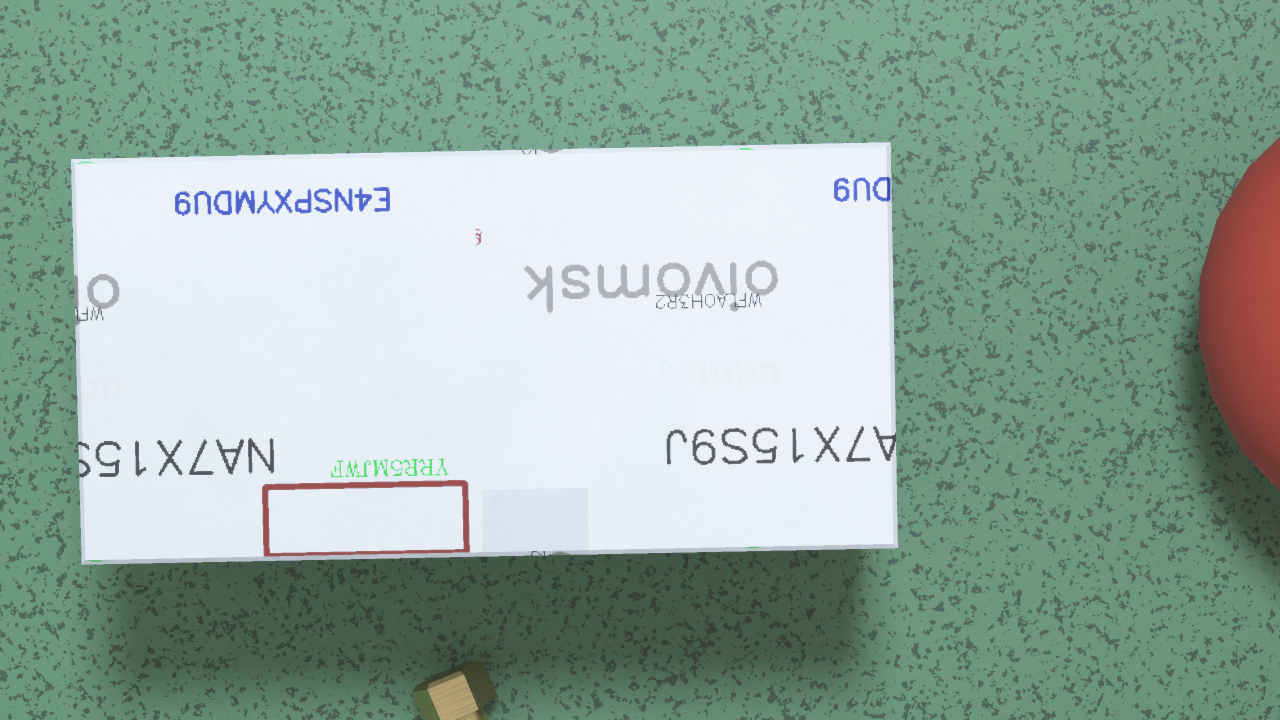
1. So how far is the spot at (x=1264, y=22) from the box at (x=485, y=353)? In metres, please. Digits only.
0.172
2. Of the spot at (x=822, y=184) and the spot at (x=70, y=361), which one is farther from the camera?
spot at (x=70, y=361)
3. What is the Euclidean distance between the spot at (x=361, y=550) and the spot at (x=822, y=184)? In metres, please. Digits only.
0.095
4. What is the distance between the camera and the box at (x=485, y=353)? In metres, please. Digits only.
0.521
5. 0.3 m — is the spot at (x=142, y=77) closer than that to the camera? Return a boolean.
false
